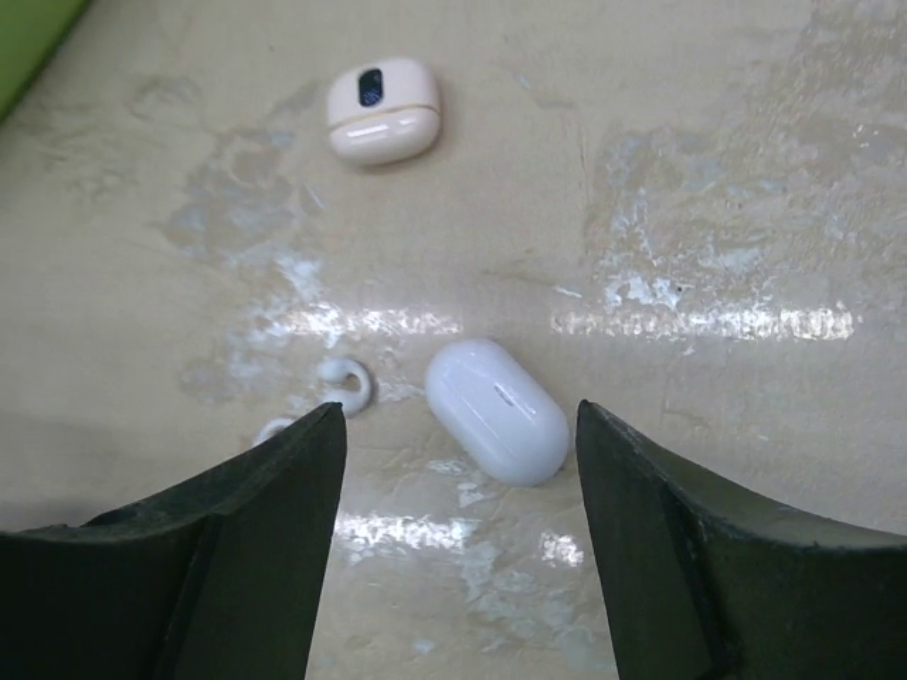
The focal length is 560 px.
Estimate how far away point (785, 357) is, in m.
0.212
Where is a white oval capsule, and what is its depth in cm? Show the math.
Pixel: (508, 424)
Opposite edges: (444, 350), (552, 474)
Size in the image = √((552 − 444)² + (474 − 350)²) = 164 px
Physical size ≈ 6.5 cm
Depth = focal length × physical size ÷ size in the image = 560 × 6.5 ÷ 164 = 22.2 cm
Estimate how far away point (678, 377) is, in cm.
22.2
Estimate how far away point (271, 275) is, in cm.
27.9
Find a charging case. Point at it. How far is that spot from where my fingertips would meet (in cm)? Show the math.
Where the fingertips would meet: pixel (459, 415), depth ≈ 14.9 cm
Charging case: pixel (383, 102), depth ≈ 24.3 cm
Forward = object depth − fingertip depth = 24.3 − 14.9 = 9.4 cm
Right of the fingertips ≈ -3.4 cm
Down from the fingertips ≈ -12.5 cm
Total distance = √(forward² + right² + down²) = √(9.4² + (-3.4)² + (-12.5)²) = 16.0 cm
